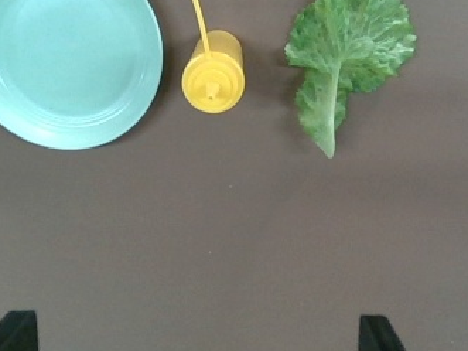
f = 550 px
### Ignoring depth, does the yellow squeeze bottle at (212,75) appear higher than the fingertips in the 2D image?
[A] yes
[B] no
[A] yes

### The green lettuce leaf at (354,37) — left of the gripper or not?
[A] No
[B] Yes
[A] No

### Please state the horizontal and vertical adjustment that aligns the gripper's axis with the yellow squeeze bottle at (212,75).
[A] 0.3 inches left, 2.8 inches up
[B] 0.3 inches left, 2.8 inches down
[A] 0.3 inches left, 2.8 inches up

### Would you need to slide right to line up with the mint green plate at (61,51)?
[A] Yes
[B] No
[B] No

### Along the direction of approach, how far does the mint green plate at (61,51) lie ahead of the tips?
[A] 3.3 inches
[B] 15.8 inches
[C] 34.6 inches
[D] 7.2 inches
[B] 15.8 inches

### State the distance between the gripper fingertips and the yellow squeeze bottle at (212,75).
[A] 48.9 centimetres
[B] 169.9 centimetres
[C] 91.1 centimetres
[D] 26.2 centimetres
[D] 26.2 centimetres

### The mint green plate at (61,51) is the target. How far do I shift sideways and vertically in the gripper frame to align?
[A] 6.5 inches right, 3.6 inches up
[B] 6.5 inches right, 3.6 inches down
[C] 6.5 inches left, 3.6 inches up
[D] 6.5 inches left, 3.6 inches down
[C] 6.5 inches left, 3.6 inches up

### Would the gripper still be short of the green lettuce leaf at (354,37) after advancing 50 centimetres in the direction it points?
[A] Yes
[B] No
[B] No

